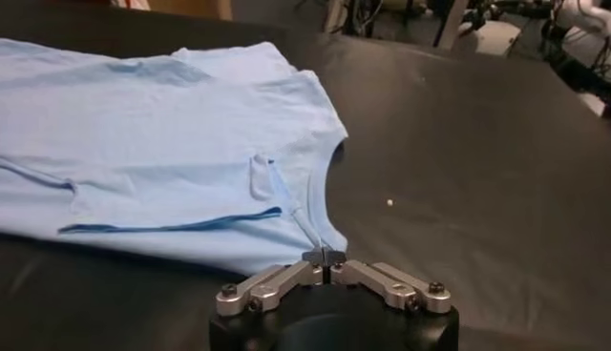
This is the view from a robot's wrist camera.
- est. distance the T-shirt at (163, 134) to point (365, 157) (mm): 217
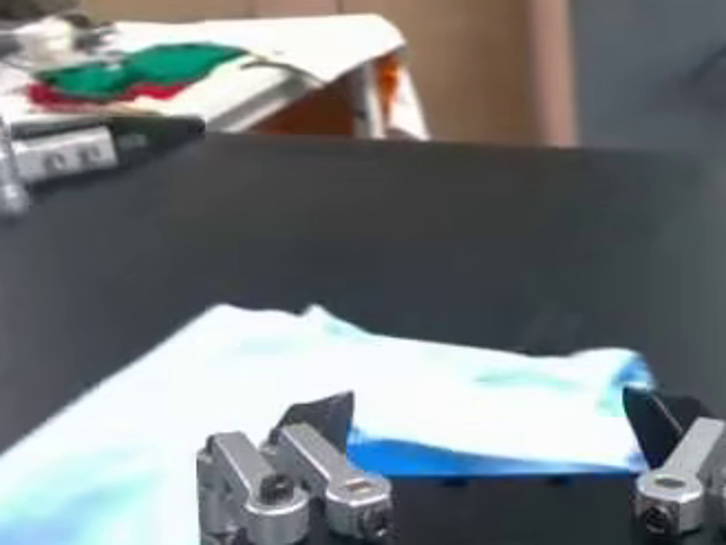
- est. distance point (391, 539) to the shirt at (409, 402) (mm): 205
